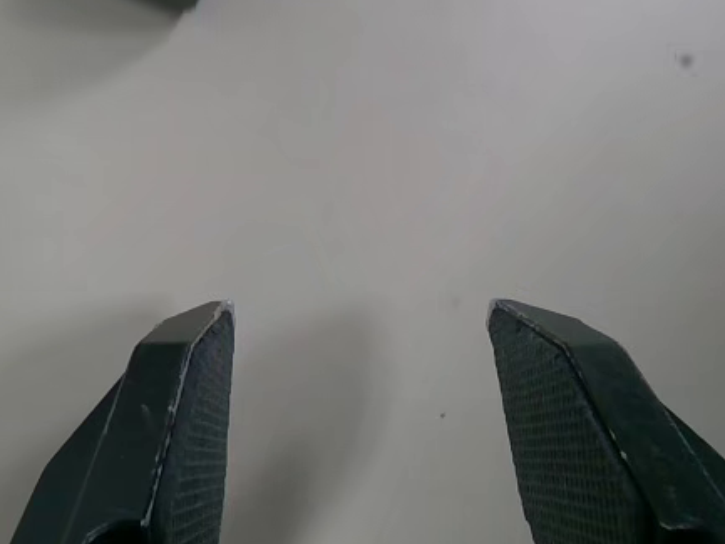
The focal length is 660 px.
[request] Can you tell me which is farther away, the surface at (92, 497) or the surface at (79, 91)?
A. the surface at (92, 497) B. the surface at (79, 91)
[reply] B
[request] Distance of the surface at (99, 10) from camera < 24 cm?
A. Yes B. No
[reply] A
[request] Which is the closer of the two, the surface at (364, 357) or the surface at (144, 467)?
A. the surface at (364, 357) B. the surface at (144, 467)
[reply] B
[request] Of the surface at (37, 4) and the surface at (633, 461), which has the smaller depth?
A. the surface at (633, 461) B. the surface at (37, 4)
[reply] A
